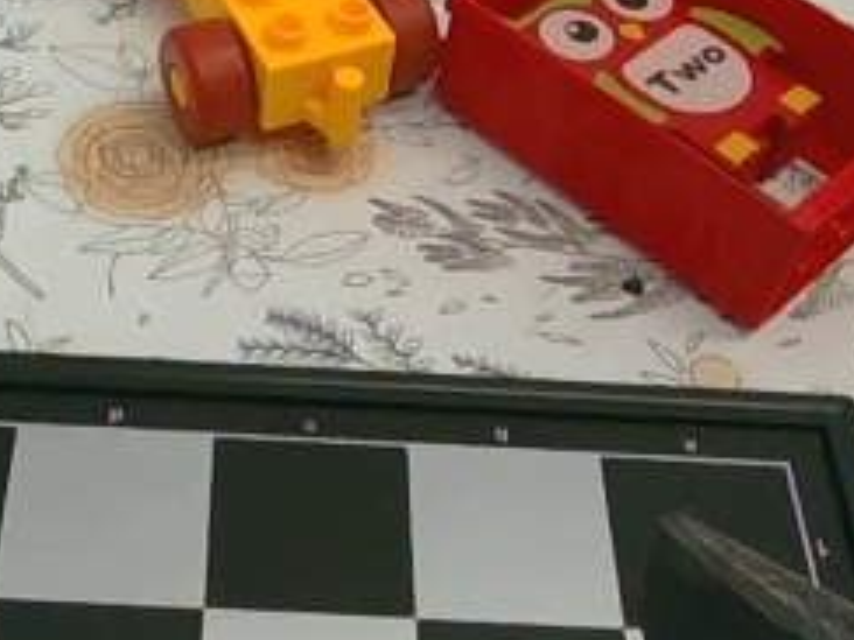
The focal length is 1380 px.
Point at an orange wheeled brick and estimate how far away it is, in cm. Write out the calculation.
Position in the image: (208, 75)
Endpoints: (195, 21), (224, 136)
Size in pixels = √((224 - 195)² + (136 - 21)²) = 119 px
Real size ≈ 2.6 cm
Depth = focal length · real size / size in pixels = 1380 · 2.6 / 119 = 30.2 cm
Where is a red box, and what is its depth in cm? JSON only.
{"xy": [698, 106], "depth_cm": 30.7}
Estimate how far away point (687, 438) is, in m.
0.255
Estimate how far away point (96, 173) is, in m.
0.316
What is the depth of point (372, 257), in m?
0.305
